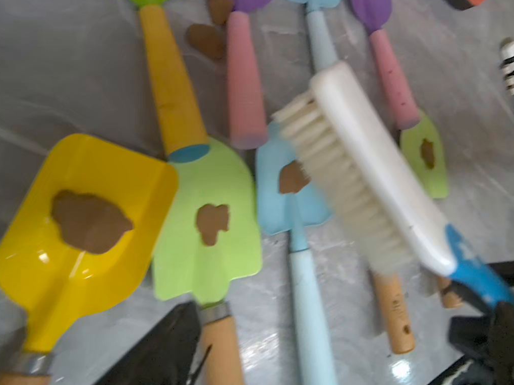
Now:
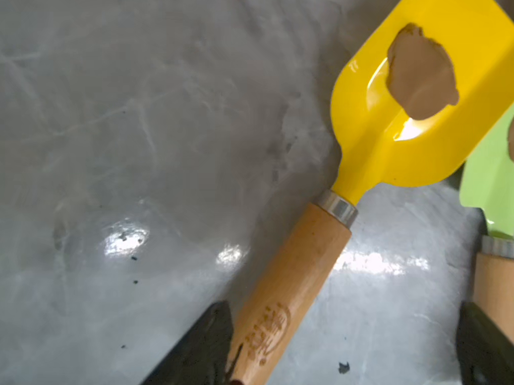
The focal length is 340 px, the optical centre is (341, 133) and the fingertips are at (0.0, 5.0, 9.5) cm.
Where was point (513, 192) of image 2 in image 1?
[213, 267]
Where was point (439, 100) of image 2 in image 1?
[114, 231]
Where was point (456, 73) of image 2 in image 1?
[121, 207]
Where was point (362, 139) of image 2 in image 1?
[48, 291]
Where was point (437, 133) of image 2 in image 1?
[125, 255]
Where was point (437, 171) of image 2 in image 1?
[133, 283]
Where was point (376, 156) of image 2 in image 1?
[65, 300]
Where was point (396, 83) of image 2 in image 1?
[67, 234]
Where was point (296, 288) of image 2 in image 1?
out of view
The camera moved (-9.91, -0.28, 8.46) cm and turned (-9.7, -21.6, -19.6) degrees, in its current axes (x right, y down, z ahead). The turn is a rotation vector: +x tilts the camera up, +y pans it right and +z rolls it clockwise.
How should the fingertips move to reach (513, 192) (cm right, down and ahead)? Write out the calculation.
Same point in image 1: (213, 267)
Lens distortion: small
With the camera's turn undone = (213, 267) rotated by (9.7, 21.6, 19.6) degrees = (324, 173)
Disparity in x = 324 - 513 = -189 px
Pixels from centre = 324 - 341 = -17 px
Depth = (focal length * move right - pixels from centre * move ahead) / disparity = (340 * (-9.91) - (-17) * 8.46) / (-189) = (-3369.4 - (-143.82)) / (-189) = -3225.58 / (-189) = 17.1 cm
Right of the camera ~ 8.7 cm
Down from the camera ~ 2.8 cm
Offset = (right, down, depth) - fingertips = (8.7, 2.8, 17.1) - (0.0, 5.0, 9.5) = (8.7, -2.2, 7.6) cm
Between the fingers? no
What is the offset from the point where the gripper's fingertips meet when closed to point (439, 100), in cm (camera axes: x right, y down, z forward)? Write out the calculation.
Same point in image 1: (114, 231)
Lens distortion: small
With the camera's turn undone = (114, 231) rotated by (9.7, 21.6, 19.6) degrees = (262, 113)
Disparity in x = 262 - 439 = -177 px
Pixels from centre = 262 - 341 = -79 px
Depth = (focal length * move right - pixels from centre * move ahead) / disparity = (340 * (-9.91) - (-79) * 8.46) / (-177) = (-3369.4 - (-668.34)) / (-177) = -2701.06 / (-177) = 15.3 cm
Right of the camera = (x - centre x) * depth / focal length = (439 - 341) * 15.3 / 340 = 4.4 cm
Down from the camera = (y - centre y) * depth / focal length = (100 - 133) * 15.3 / 340 = -1.5 cm
Offset = (right, down, depth) - fingertips = (4.4, -1.5, 15.3) - (0.0, 5.0, 9.5) = (4.4, -6.5, 5.8) cm
Between the fingers? no
